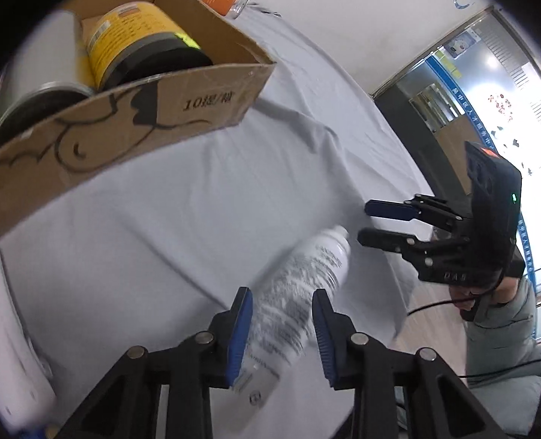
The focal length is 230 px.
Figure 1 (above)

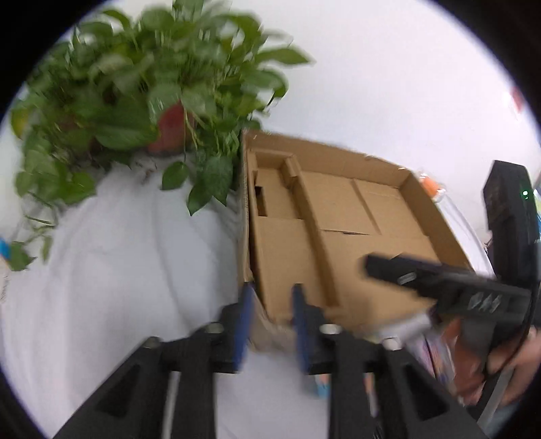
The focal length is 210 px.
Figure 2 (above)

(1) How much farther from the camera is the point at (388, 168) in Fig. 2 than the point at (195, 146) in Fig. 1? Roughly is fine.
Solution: 10 inches.
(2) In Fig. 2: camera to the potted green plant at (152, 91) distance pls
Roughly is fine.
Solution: 7 inches.
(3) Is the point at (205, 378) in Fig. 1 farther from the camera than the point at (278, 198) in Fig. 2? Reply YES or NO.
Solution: NO.
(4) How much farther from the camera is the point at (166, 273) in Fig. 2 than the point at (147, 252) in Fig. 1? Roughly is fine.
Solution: 4 inches.
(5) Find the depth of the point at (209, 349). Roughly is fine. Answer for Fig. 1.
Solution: 3 inches.
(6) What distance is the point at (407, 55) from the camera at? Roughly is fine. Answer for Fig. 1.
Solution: 48 inches.
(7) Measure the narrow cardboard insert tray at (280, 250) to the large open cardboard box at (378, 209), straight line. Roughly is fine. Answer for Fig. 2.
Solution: 11 inches.
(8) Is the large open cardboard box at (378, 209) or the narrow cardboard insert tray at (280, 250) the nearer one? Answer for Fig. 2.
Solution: The narrow cardboard insert tray.
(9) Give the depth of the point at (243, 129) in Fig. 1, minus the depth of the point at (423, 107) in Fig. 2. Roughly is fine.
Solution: -9 inches.
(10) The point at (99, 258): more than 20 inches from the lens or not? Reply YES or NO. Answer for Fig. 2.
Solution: NO.
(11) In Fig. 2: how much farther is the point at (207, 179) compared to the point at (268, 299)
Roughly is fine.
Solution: 4 inches.
